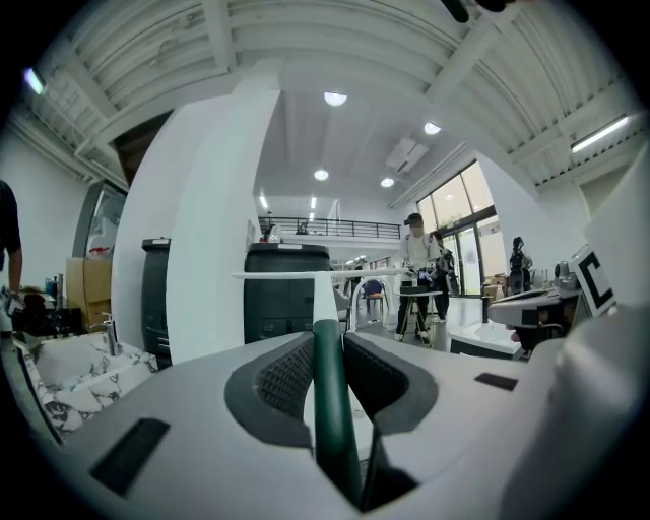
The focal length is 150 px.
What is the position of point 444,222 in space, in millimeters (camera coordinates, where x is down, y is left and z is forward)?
(-1337, -4400, 4868)

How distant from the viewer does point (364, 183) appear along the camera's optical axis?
6.187 m

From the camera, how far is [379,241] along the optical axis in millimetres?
6470

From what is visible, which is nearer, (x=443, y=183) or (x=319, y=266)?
(x=319, y=266)

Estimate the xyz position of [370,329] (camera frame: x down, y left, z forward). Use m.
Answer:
(1.169, -0.711, 2.341)

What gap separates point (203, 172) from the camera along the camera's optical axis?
1.450 feet

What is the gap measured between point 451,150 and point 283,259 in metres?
5.706

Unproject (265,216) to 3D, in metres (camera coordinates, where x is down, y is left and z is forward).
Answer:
(-1.704, 2.495, 5.906)

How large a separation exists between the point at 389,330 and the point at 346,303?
4.181ft

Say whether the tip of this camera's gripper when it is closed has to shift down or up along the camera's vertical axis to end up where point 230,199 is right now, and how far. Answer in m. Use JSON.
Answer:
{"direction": "up", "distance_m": 0.265}

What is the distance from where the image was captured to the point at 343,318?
1556 millimetres

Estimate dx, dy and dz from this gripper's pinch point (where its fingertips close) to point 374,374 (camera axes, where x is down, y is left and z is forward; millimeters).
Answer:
(7, -17, -42)

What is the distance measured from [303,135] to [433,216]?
5.645 m

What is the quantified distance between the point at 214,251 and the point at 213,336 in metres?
0.276

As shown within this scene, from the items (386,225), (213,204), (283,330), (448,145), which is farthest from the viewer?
(386,225)

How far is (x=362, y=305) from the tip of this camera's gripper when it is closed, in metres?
4.613

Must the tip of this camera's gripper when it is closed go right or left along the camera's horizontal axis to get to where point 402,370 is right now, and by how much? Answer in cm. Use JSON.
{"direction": "right", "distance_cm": 2.4}

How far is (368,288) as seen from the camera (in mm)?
3671

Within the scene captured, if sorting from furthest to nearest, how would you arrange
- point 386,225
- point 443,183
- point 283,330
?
point 386,225 → point 443,183 → point 283,330

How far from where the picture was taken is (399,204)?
6.472 m

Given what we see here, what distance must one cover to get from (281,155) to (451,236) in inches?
266.91

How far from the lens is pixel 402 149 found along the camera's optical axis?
13.598 feet

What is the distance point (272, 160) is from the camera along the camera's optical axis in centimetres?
504.8

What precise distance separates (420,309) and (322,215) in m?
5.573

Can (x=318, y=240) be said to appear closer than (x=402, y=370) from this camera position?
No

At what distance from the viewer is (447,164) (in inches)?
147.91

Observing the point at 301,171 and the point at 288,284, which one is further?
the point at 301,171
